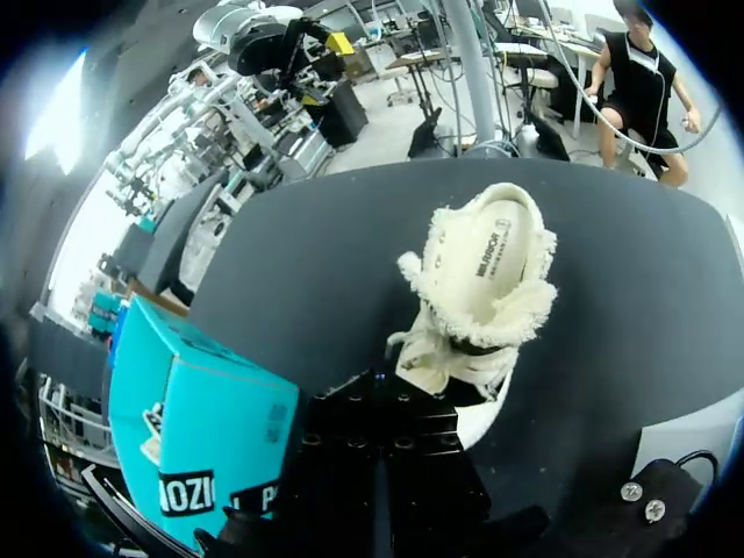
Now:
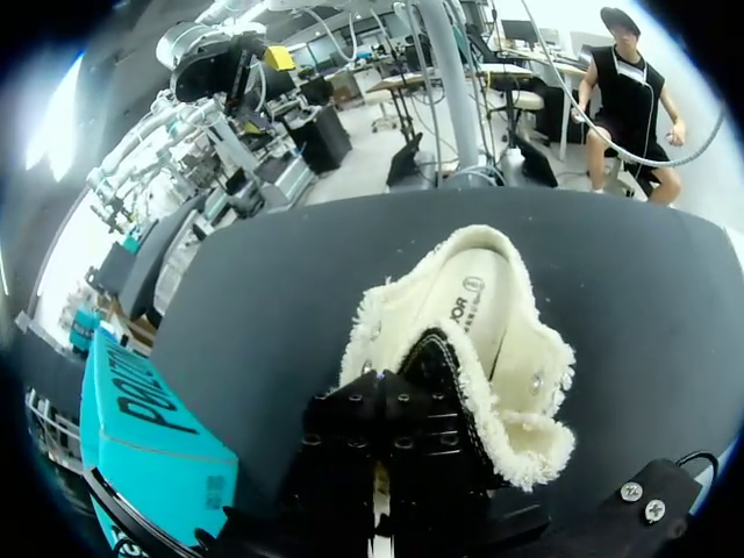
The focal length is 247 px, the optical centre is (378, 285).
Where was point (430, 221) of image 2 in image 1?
[463, 184]
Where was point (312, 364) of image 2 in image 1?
[371, 298]
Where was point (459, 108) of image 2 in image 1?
[478, 86]
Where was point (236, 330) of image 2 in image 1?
[291, 279]
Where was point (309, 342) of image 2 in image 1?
[368, 280]
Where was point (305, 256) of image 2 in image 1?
[355, 212]
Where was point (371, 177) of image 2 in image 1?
[390, 149]
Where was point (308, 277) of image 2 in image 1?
[361, 229]
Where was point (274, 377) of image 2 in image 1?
[335, 313]
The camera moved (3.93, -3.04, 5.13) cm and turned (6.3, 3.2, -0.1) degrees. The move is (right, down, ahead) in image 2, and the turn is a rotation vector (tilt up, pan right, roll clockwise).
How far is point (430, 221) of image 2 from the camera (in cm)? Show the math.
Same point in image 1: (463, 184)
Lens distortion: too large to triangulate
Depth by eye ≈ 26.8 cm
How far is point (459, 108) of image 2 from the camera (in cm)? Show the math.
Same point in image 1: (478, 86)
Lens distortion: too large to triangulate
Depth by eye ≈ 70.2 cm
